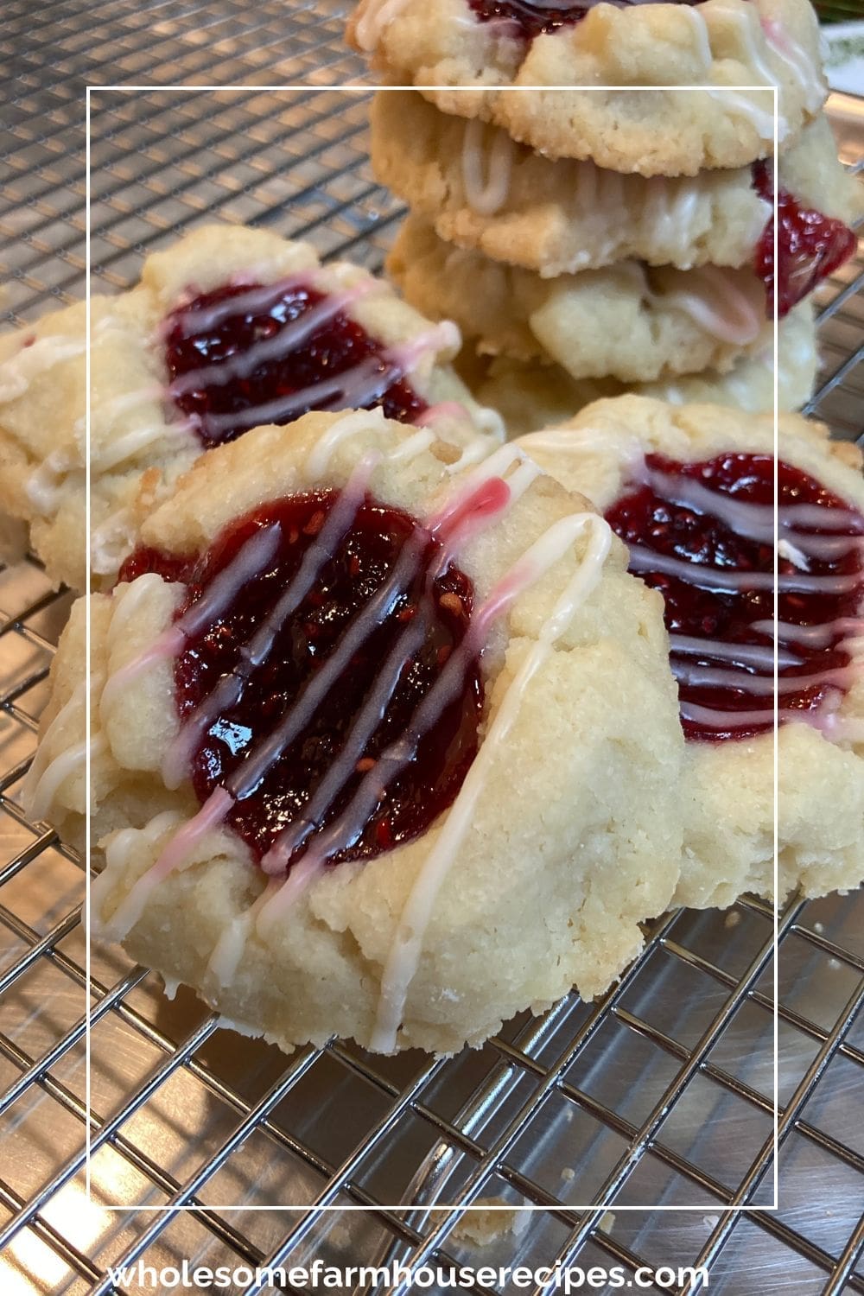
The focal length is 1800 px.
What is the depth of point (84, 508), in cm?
22.2
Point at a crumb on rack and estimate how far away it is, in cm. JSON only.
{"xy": [487, 1221], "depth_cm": 18.3}
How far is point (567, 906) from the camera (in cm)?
17.3
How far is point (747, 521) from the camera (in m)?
0.206
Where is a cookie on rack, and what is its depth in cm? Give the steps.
Position in the image: (373, 738)
Edges: (135, 556), (638, 945)
Size in the image = √((638 - 135)² + (945 - 556)²) = 636 px
Actual size ≈ 6.1 cm
Distance = focal length · actual size / size in the image = 1800 · 6.1 / 636 = 17.3 cm
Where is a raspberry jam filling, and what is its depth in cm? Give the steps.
Position in the image: (320, 676)
Edges: (302, 497), (341, 860)
Size in the image = √((341 - 302)² + (860 - 497)²) = 365 px
Actual size ≈ 3.5 cm
Distance = focal length · actual size / size in the image = 1800 · 3.5 / 365 = 17.3 cm
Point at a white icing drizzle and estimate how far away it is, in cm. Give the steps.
Position in the image: (483, 759)
Edges: (371, 1046), (588, 513)
Size in the image = √((588 - 371)² + (1046 - 513)²) = 575 px
Actual size ≈ 5.4 cm
Distance = focal length · actual size / size in the image = 1800 · 5.4 / 575 = 16.9 cm
